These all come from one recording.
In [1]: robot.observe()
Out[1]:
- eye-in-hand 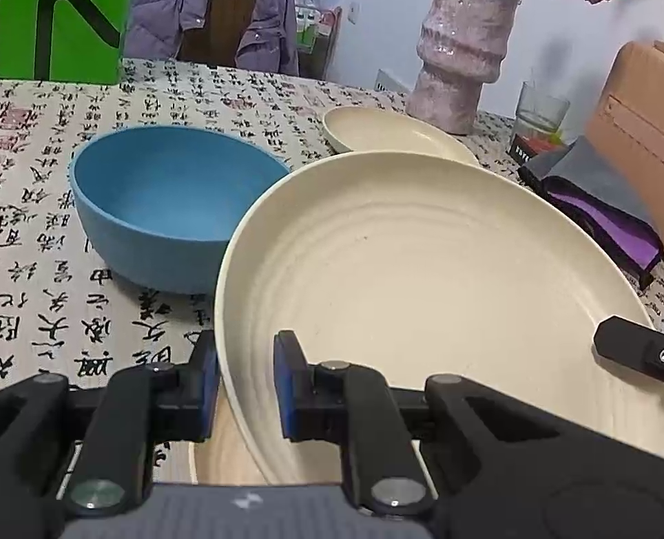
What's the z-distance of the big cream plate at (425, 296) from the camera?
about 21.9 cm
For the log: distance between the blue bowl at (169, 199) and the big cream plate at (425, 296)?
about 23.4 cm
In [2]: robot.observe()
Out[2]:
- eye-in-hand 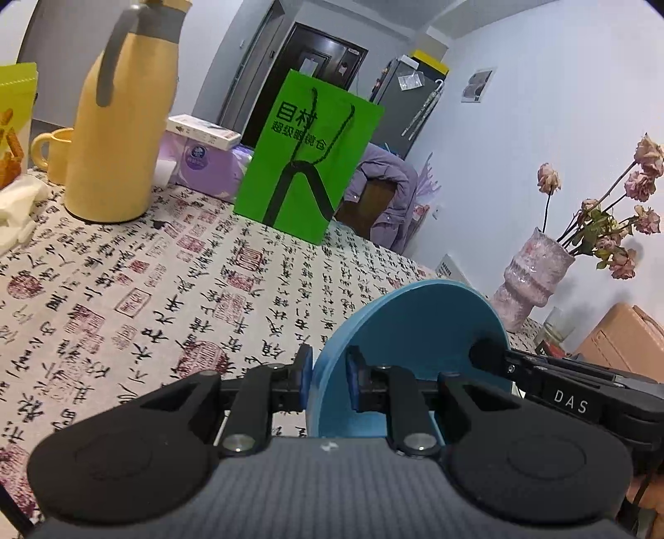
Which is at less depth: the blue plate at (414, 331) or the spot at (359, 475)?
the spot at (359, 475)
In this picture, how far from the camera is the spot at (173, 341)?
about 25.7 cm
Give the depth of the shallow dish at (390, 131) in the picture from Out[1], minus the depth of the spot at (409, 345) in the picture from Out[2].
47.8 cm
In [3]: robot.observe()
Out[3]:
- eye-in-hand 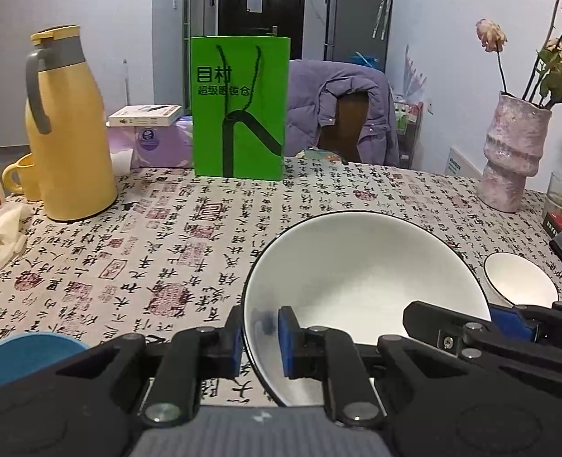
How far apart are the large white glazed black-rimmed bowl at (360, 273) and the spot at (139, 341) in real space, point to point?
about 12.7 cm
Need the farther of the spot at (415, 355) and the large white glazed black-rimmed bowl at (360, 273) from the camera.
the large white glazed black-rimmed bowl at (360, 273)
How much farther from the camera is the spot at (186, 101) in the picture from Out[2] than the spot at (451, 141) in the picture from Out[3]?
58.9 cm
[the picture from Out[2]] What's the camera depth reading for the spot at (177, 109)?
about 219.3 cm
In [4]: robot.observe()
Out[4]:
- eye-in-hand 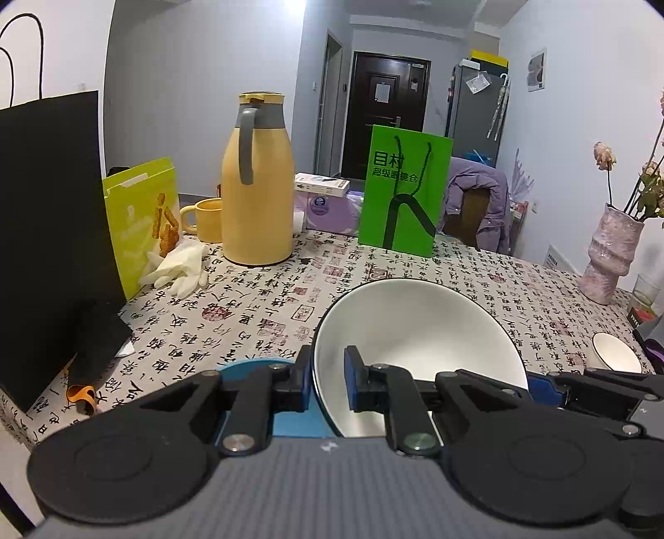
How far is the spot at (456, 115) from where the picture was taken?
about 265.6 cm
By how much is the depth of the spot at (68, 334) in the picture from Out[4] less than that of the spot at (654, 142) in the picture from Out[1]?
31.1 cm
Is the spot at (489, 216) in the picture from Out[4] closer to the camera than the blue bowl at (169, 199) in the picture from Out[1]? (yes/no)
no
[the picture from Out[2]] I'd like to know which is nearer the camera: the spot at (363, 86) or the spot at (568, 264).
the spot at (568, 264)
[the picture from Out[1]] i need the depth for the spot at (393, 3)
about 166.3 cm
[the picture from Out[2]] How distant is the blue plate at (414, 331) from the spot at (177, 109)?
about 286.6 cm
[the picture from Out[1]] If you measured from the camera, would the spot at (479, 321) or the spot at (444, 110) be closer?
the spot at (479, 321)
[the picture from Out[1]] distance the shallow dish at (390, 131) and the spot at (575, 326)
about 49.5 cm
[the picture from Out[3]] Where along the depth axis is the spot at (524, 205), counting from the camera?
about 66.0 cm
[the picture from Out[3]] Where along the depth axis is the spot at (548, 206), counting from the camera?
about 60.0 cm
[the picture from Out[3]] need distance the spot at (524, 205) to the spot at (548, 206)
about 6.8 cm
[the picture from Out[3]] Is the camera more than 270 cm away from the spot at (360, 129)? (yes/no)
no
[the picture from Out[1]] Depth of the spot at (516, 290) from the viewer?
about 23.2 cm
